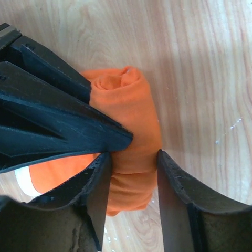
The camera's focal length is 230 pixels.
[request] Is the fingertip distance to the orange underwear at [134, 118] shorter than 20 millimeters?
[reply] Nope
